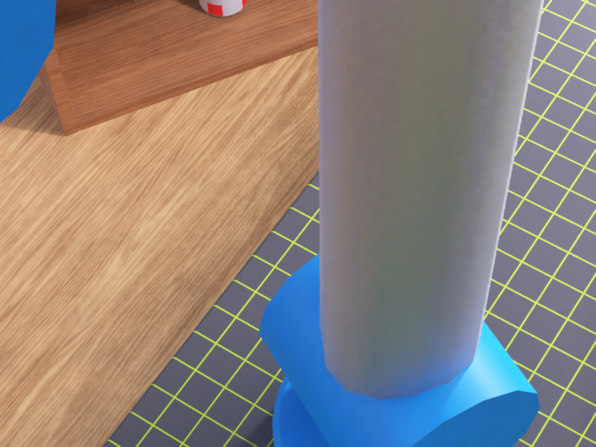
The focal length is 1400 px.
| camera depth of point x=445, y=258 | 0.58 meters |
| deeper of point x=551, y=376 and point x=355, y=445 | Point x=551, y=376 |
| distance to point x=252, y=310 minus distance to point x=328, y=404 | 0.17 meters |
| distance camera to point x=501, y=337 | 0.87 meters |
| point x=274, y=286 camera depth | 0.89 meters |
